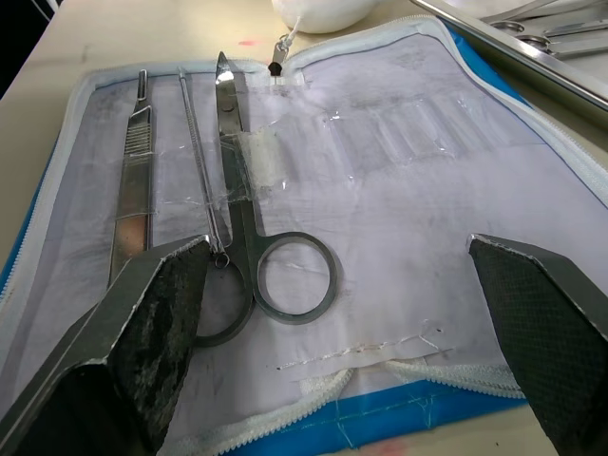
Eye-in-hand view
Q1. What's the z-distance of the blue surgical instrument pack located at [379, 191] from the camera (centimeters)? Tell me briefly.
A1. 11.6 centimetres or so.

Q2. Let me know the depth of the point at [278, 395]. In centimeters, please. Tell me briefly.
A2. That's 8.1 centimetres.

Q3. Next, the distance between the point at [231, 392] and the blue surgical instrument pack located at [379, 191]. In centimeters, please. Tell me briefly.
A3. Looks like 7.1 centimetres.

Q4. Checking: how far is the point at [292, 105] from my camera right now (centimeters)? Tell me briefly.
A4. It's roughly 15.1 centimetres from the lens.

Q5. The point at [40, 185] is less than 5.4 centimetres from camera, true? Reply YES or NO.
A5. NO

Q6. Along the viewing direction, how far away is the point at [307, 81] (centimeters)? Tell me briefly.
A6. Depth: 16.4 centimetres.

